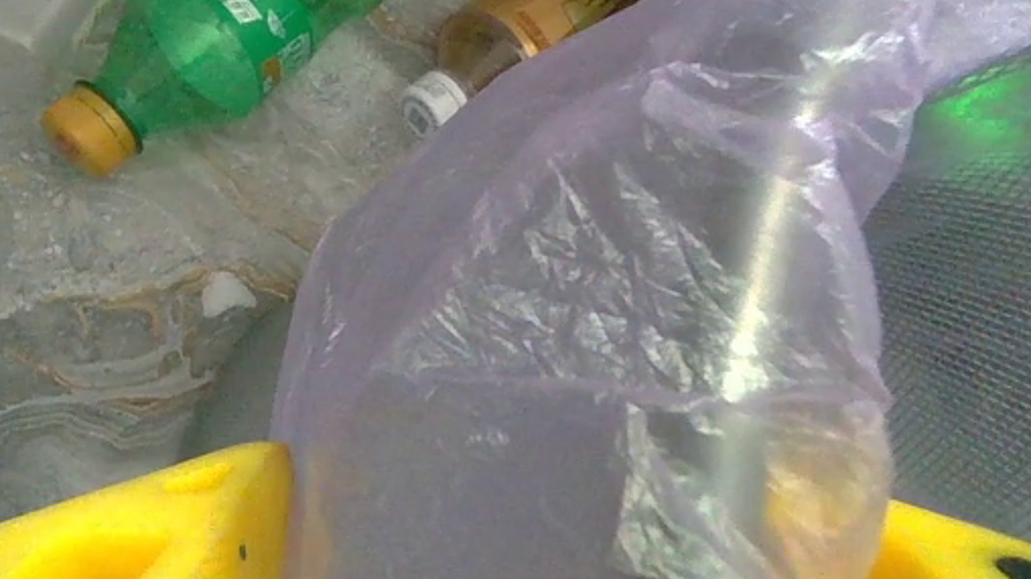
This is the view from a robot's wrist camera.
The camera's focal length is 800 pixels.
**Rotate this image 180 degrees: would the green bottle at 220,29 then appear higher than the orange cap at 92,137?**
No.

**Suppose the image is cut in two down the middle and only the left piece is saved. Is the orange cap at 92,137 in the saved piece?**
Yes.

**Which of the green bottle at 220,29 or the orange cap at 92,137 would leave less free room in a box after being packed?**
The green bottle.

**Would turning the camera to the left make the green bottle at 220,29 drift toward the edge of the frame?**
No.

